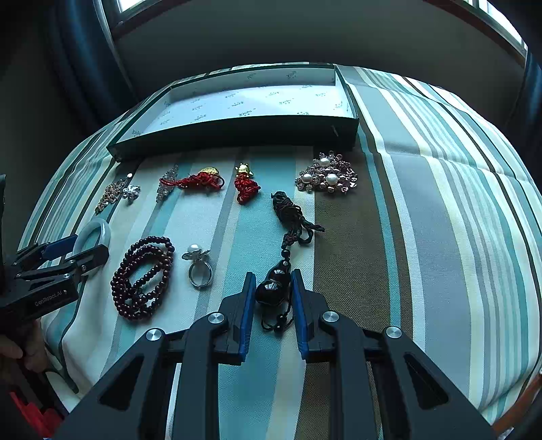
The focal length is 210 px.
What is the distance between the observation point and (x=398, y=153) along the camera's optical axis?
179 mm

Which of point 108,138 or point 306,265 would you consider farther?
point 108,138

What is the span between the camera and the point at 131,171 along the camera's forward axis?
0.733 feet

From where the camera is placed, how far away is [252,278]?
0.115m

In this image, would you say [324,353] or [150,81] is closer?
[324,353]

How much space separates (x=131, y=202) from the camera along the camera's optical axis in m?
0.190

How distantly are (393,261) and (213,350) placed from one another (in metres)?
0.122

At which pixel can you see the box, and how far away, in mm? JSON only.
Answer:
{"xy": [237, 132], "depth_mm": 191}

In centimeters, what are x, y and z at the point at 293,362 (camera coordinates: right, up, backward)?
(1.2, -7.8, -10.1)

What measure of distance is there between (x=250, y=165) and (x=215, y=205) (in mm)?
53

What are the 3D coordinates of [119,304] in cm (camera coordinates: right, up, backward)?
(-12.1, -6.1, -12.1)

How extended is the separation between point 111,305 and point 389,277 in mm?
219

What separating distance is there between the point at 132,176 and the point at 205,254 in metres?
0.175

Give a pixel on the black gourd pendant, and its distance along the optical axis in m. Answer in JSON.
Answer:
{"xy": [274, 288], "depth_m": 0.112}

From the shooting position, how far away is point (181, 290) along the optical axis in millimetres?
133

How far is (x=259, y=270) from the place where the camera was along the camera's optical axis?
0.443 ft

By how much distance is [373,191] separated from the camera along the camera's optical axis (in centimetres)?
15.6

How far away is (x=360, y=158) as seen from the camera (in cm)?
17.8

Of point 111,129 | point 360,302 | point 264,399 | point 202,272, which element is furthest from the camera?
point 111,129
